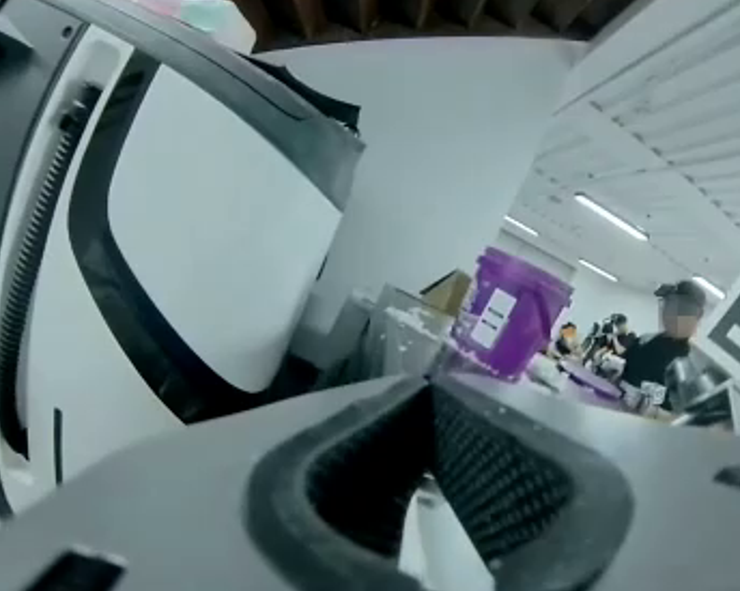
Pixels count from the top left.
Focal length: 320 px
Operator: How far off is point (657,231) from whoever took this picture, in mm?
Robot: 3226 mm
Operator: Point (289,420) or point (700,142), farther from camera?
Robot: point (700,142)
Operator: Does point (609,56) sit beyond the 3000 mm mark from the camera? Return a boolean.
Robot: false
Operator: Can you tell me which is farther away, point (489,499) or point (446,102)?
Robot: point (446,102)
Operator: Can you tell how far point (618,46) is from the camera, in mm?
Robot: 1037 mm
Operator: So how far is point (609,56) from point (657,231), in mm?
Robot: 3277 mm
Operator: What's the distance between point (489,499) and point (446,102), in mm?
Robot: 1705 mm
